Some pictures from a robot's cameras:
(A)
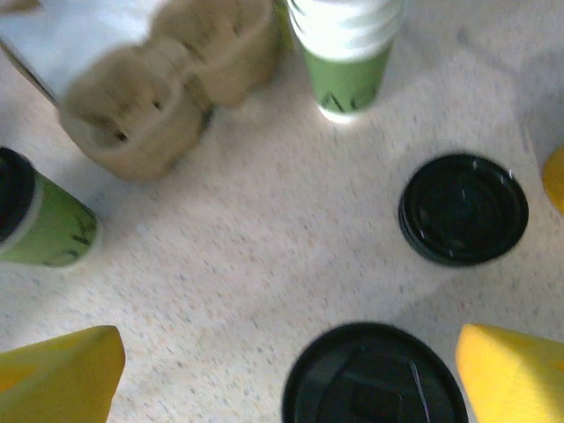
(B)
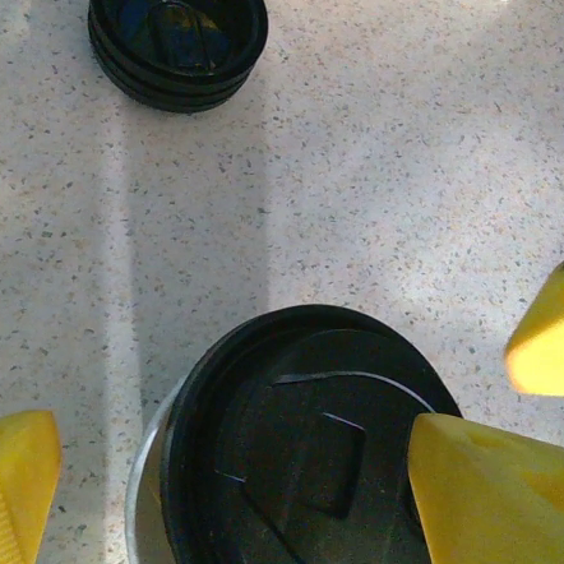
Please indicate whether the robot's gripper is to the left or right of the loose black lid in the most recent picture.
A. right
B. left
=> A
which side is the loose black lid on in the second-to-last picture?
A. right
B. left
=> A
